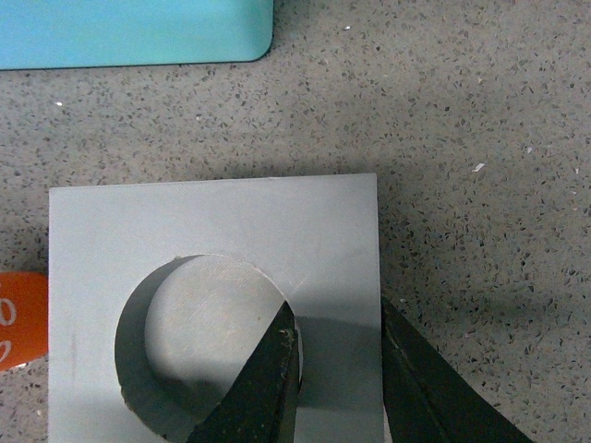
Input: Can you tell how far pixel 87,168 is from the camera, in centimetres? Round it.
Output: 19 cm
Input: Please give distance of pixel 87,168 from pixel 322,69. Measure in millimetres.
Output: 131 mm
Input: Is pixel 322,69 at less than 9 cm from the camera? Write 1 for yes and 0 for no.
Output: 0
